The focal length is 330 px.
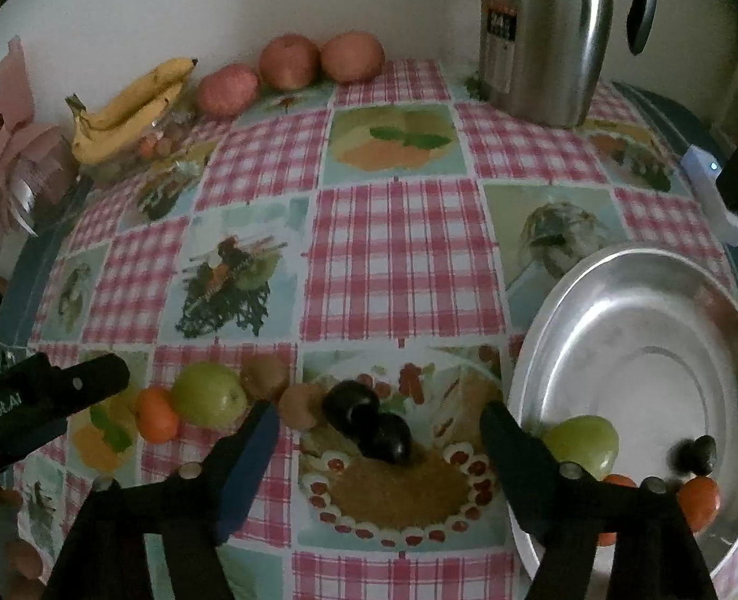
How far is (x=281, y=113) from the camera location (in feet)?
1.013

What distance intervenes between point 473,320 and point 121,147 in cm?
42.9

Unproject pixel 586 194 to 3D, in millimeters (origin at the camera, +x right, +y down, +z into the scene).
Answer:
(170, -86, 207)

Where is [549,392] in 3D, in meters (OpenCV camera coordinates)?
(0.097, 0.048, 0.151)

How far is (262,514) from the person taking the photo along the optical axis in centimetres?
14.8

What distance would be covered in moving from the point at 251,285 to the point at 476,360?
5.98 inches

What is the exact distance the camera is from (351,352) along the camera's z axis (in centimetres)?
18.3

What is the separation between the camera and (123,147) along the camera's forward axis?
285 mm

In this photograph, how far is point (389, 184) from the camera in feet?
0.769

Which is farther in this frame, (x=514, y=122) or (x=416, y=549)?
(x=514, y=122)

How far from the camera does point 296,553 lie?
13.6 centimetres

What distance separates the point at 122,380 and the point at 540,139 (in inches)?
13.70

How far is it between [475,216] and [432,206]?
0.031 meters

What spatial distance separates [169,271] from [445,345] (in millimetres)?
223

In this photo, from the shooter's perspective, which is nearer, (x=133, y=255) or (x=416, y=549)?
(x=416, y=549)

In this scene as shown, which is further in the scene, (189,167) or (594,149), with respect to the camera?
(189,167)

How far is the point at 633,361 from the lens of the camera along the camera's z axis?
0.151 m

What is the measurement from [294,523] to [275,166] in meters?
0.270

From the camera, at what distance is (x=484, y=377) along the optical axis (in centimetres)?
16.6

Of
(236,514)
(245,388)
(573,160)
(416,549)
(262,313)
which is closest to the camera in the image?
(236,514)

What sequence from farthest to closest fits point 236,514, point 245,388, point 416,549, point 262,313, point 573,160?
1. point 573,160
2. point 262,313
3. point 245,388
4. point 416,549
5. point 236,514

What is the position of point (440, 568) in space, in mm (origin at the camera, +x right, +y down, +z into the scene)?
(36, 137, 123)

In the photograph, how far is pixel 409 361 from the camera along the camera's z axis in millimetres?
176
